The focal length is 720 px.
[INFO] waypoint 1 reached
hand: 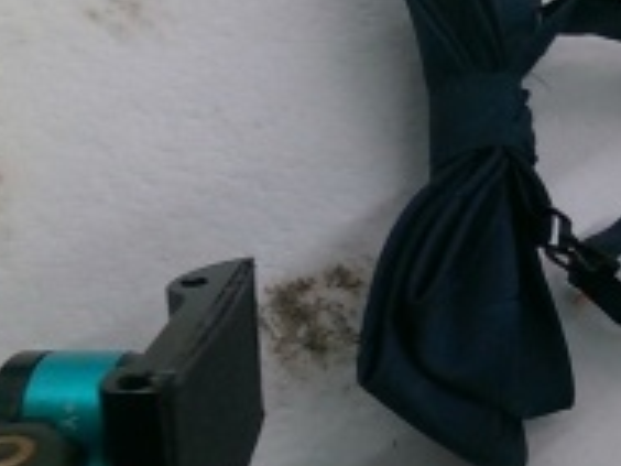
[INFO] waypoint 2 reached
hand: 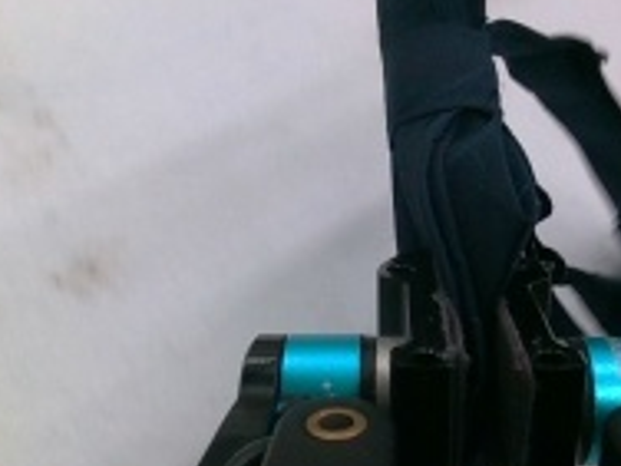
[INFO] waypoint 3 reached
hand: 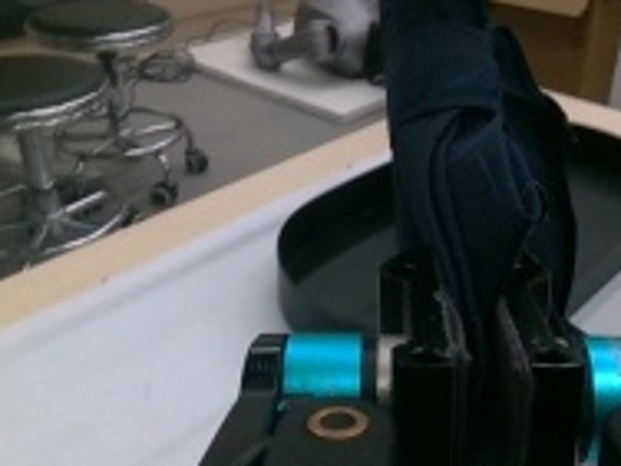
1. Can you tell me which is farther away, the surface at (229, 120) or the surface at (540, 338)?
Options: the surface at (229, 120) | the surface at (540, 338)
the surface at (229, 120)
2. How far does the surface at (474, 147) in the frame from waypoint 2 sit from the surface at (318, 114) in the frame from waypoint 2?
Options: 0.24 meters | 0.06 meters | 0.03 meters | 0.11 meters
0.11 meters
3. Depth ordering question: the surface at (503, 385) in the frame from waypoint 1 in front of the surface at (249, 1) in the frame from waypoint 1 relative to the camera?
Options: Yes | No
Yes
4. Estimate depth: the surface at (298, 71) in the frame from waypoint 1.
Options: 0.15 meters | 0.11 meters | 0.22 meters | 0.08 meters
0.15 meters
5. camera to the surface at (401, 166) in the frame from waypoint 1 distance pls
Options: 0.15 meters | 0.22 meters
0.15 meters
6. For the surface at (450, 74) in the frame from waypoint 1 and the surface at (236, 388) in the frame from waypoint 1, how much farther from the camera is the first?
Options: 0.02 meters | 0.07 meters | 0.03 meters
0.03 meters
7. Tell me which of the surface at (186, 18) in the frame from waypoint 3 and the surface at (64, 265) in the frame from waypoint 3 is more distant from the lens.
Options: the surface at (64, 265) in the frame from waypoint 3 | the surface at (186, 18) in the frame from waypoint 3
the surface at (186, 18) in the frame from waypoint 3
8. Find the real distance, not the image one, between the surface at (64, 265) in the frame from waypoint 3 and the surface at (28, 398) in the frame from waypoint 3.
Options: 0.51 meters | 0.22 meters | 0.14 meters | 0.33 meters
0.14 meters
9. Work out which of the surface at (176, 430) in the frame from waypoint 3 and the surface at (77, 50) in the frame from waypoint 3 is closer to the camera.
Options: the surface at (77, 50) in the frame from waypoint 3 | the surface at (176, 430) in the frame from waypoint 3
the surface at (176, 430) in the frame from waypoint 3
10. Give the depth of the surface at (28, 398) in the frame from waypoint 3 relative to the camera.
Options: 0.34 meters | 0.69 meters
0.34 meters
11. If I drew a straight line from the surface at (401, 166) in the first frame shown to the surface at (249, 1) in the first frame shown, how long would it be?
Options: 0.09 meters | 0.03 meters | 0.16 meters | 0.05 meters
0.05 meters
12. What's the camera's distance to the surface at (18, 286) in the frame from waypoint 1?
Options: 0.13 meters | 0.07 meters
0.13 meters
